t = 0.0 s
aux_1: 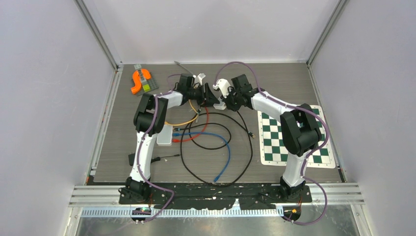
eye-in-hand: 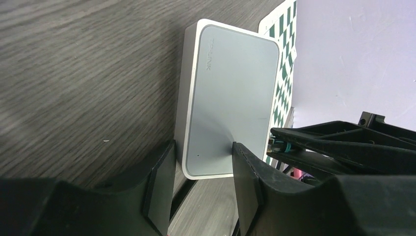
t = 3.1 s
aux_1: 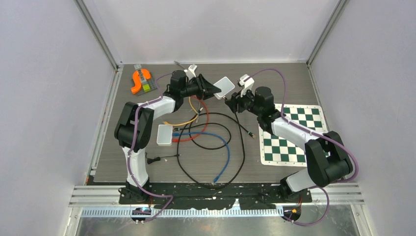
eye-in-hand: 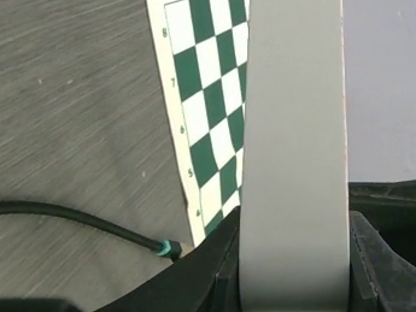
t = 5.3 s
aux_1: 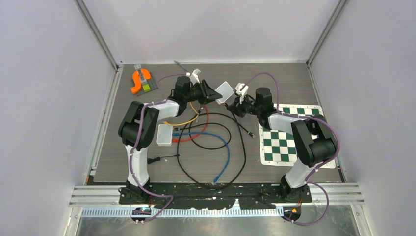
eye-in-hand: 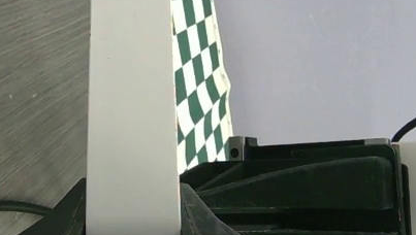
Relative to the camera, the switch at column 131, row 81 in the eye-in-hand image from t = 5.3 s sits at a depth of 11.8 cm.
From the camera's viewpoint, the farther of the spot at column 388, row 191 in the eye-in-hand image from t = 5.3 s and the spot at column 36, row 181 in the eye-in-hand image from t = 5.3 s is the spot at column 36, row 181 in the eye-in-hand image from t = 5.3 s.
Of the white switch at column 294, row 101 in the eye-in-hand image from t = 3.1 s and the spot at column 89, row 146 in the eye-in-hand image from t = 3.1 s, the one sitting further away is the spot at column 89, row 146 in the eye-in-hand image from t = 3.1 s.
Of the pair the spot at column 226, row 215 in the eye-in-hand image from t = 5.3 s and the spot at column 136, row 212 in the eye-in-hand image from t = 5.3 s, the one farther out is the spot at column 226, row 215 in the eye-in-hand image from t = 5.3 s.
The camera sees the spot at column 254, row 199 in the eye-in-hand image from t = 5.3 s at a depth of 21.7 cm.
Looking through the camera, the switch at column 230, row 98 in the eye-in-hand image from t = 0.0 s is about 14.2 cm away.
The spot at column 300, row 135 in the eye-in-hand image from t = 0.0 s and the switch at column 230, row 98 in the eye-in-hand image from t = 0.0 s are 7.8 cm apart.
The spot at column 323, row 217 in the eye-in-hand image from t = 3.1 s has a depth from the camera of 11.1 cm.
